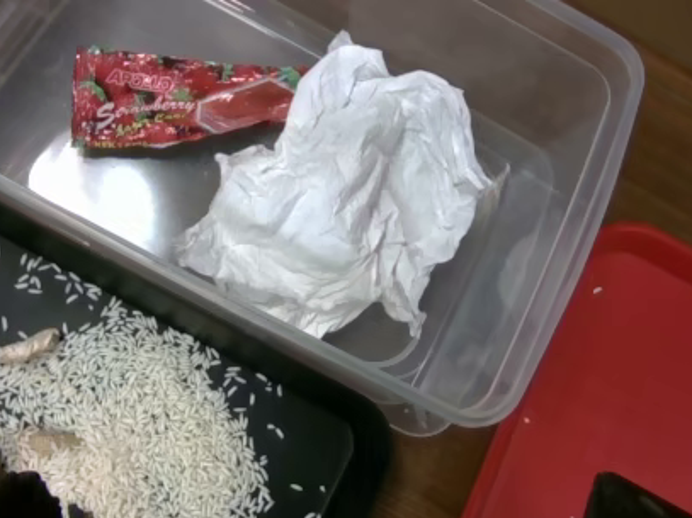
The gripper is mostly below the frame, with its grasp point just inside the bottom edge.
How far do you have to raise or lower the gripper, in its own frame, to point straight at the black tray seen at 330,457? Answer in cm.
down: 12.4
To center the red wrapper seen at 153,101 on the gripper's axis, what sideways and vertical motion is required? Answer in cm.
left: 9.2; up: 4.1
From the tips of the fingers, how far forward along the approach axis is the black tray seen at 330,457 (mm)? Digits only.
152
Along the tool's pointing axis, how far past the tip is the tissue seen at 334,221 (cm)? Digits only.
18.6
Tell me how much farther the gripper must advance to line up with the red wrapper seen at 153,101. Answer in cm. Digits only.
25.1
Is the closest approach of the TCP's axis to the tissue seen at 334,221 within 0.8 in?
Yes
